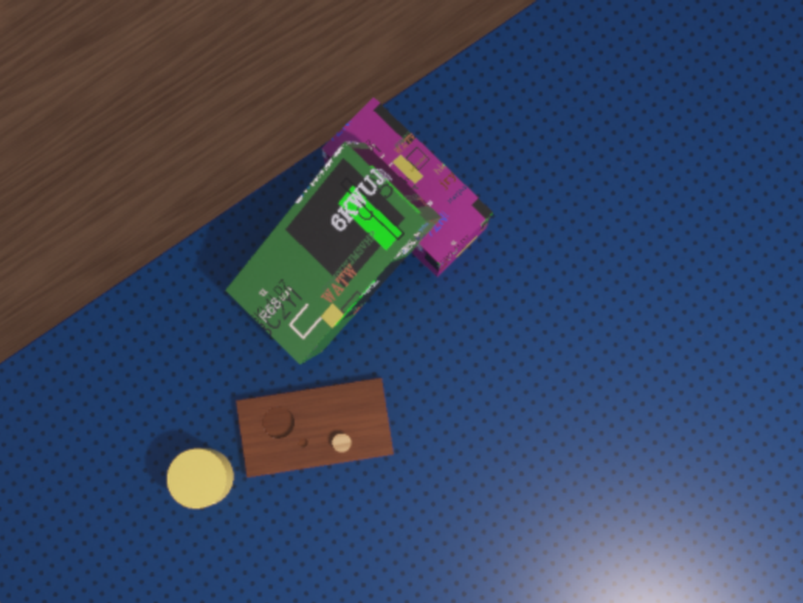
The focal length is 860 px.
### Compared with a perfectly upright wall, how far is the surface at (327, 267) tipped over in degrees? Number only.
65

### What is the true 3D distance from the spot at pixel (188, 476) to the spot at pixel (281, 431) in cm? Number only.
8.6

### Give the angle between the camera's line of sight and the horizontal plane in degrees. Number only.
81

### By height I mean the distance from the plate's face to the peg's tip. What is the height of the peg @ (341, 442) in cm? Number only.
0.7

